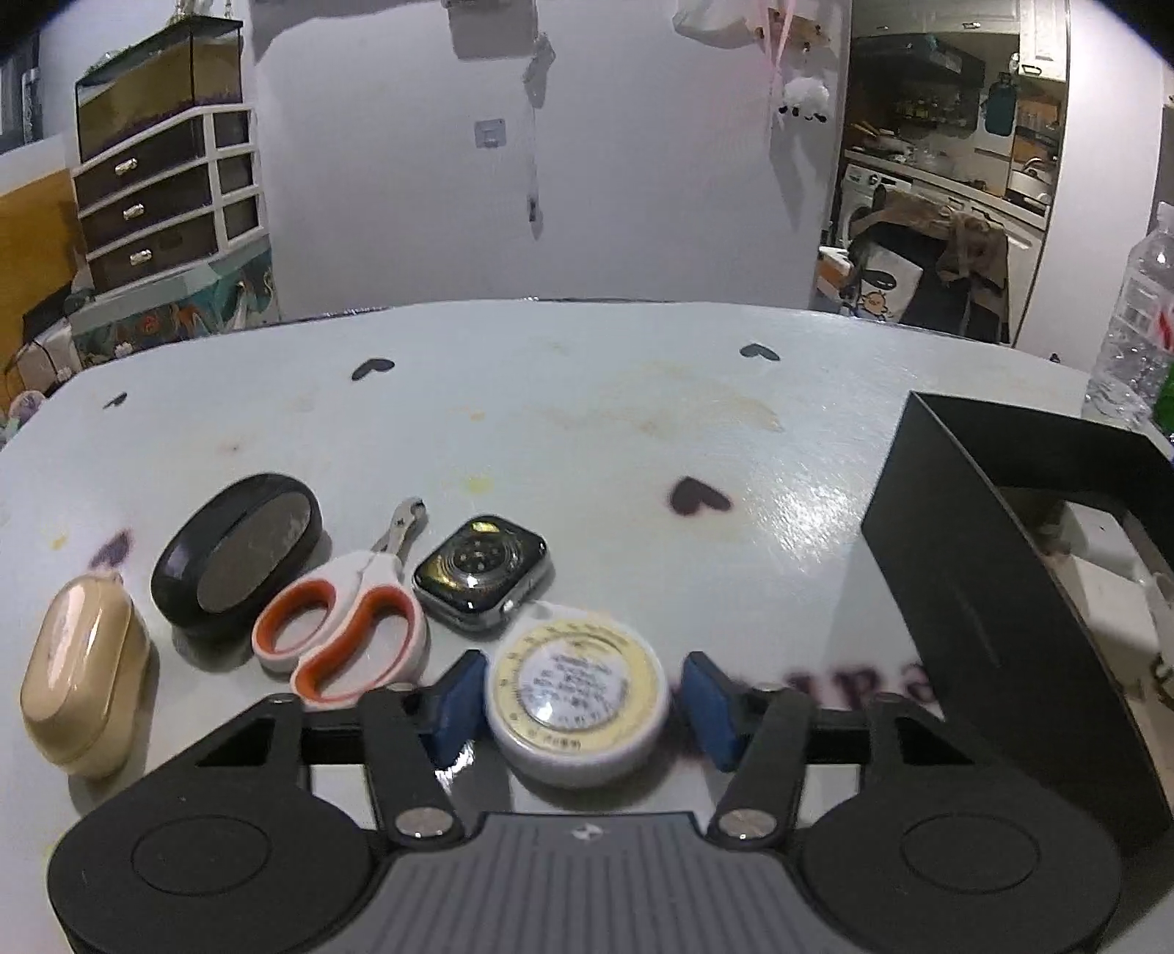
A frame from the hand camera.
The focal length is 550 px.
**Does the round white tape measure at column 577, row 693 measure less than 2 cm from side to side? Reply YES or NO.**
NO

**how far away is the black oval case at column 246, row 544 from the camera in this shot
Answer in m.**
Its depth is about 0.167 m.

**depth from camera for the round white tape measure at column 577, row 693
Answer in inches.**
5.6 in from the camera.

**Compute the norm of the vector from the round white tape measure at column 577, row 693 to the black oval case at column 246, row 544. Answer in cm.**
roughly 12.6 cm

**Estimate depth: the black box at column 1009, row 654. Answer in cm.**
About 11.8 cm from the camera.

